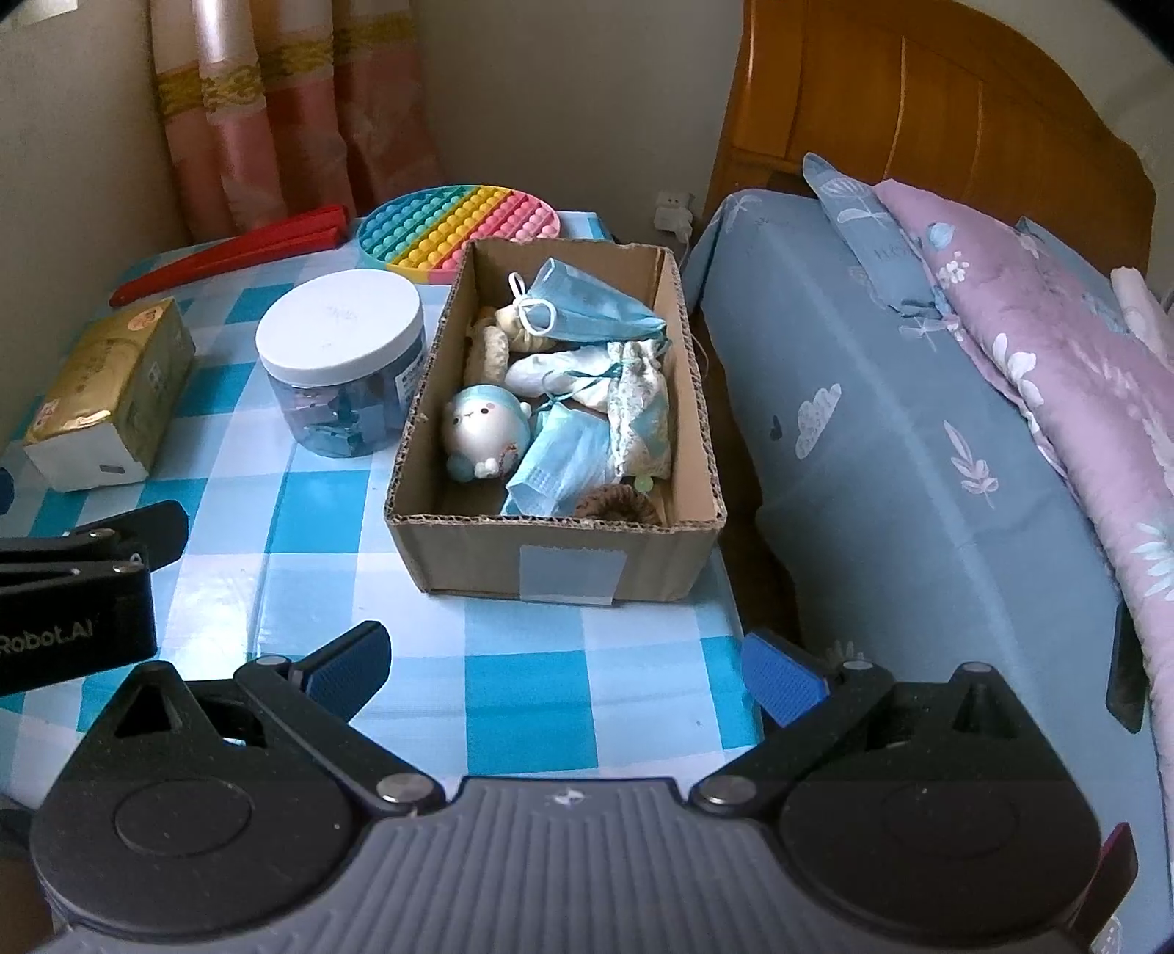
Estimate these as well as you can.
At what distance from the camera does the round plush toy at (483, 429) appear? Reply in plain English.
Approximately 263mm.

Any idea how wide the round plush toy at (483, 429) is? Reply in plain English.
I'd put it at 44mm.

Quick check: width of the cardboard box at (565, 565)? Reply in plain English.
137mm, roughly.

So which is further, the white sock at (550, 370) or the blue-checked table at (514, 682)? Reply in plain English.
the white sock

Can you tell me whether the floral pouch at (646, 412) or the rainbow pop-it mat at (458, 227) is closer to the camera? Reply in plain English.
The floral pouch, I think.

So how far away from us is the white-lidded jar at (341, 359) in this picture? Reply in plain English.
It's roughly 256mm from the lens.

